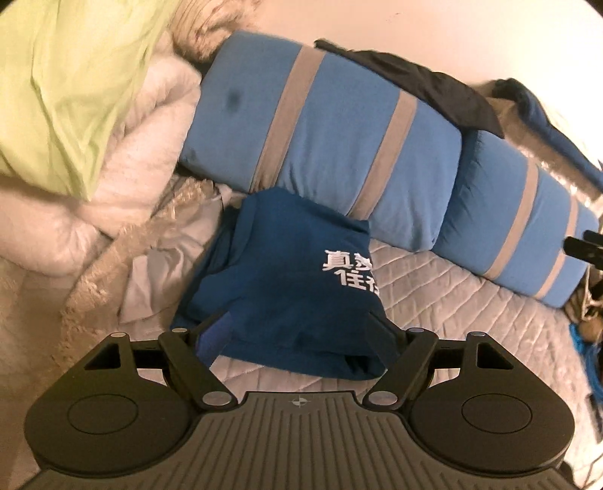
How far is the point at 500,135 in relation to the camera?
0.477 m

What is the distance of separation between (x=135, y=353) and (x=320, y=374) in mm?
252

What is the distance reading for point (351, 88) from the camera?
1.466 ft

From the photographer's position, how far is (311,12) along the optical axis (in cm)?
63.2

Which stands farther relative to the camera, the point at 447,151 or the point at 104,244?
the point at 447,151

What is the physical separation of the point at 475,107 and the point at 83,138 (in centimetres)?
71.6

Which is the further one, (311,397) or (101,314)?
(101,314)

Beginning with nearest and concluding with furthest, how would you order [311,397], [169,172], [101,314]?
[311,397] < [101,314] < [169,172]

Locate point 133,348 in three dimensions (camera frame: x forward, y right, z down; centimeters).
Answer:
(8.0, -5.7, 3.3)

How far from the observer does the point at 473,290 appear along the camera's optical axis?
1.791ft

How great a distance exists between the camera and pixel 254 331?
26.4cm

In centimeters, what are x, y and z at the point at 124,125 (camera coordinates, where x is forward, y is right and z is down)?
(29.5, -23.3, -16.9)

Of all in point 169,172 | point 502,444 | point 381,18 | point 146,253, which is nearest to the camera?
point 502,444

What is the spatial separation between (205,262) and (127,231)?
13.8 centimetres

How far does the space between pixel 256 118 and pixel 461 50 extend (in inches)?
27.65

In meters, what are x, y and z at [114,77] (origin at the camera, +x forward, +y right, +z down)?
(0.186, -0.176, -0.166)

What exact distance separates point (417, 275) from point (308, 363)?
1.066 ft

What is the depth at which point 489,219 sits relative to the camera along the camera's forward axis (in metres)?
0.514

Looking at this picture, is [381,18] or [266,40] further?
[381,18]

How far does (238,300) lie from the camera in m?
0.282

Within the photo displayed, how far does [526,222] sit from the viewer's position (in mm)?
498

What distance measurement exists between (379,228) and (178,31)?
1.801ft

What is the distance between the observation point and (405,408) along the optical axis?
58mm
